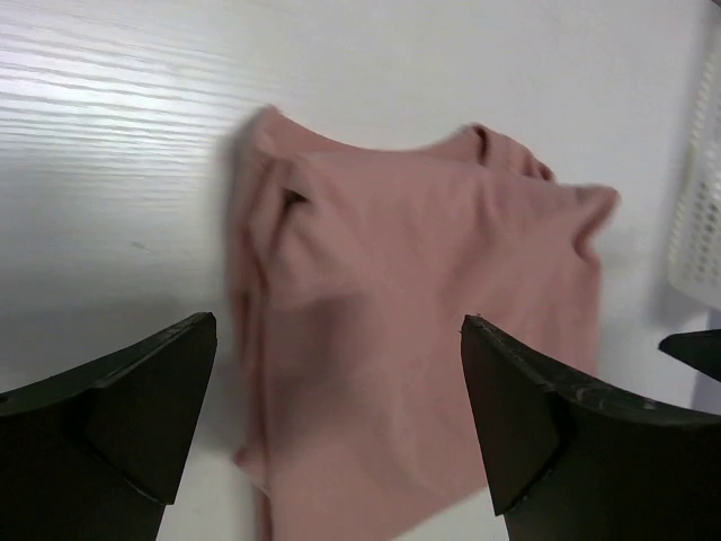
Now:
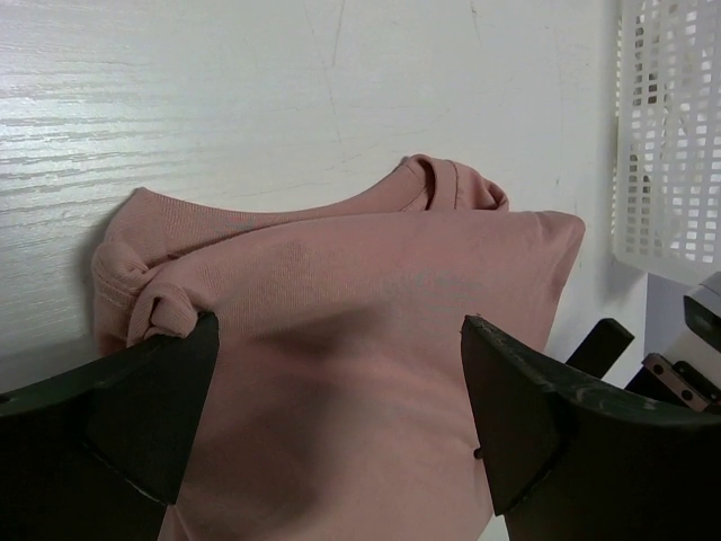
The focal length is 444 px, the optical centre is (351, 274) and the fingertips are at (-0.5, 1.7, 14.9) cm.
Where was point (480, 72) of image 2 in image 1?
[549, 72]
